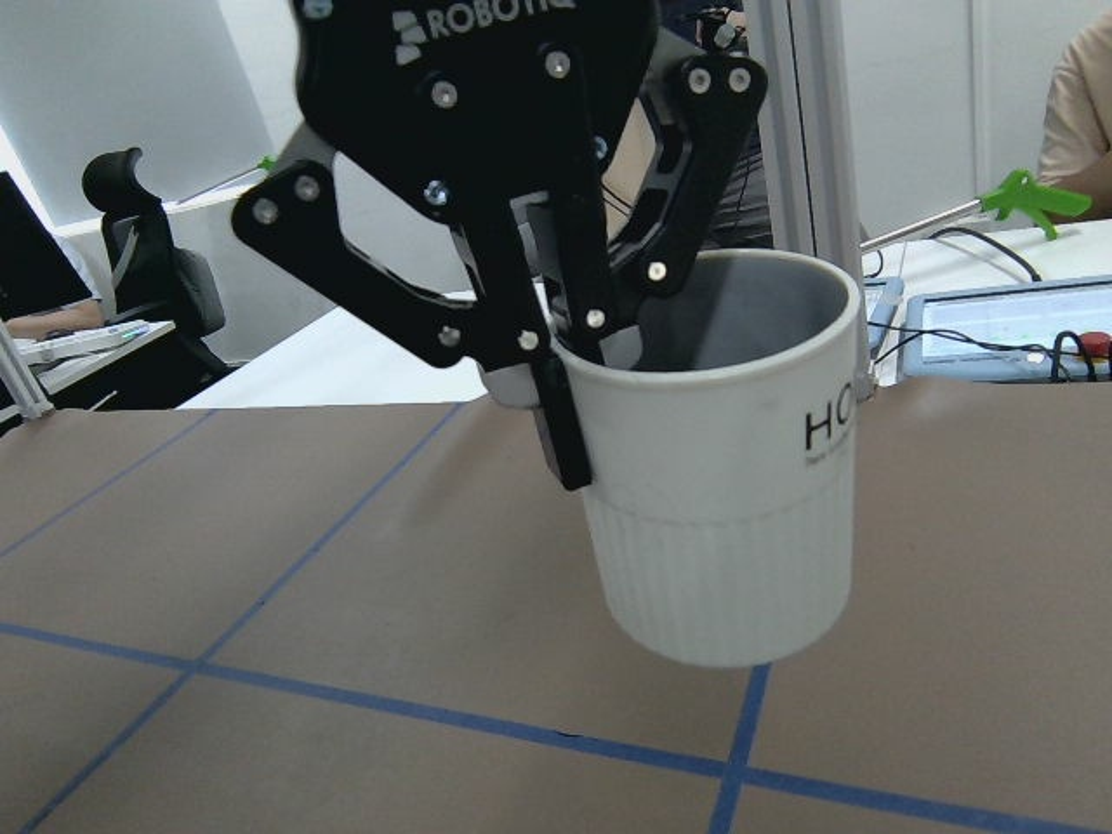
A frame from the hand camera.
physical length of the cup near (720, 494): 12.1 centimeters.
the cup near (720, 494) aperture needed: 7.0 centimeters.
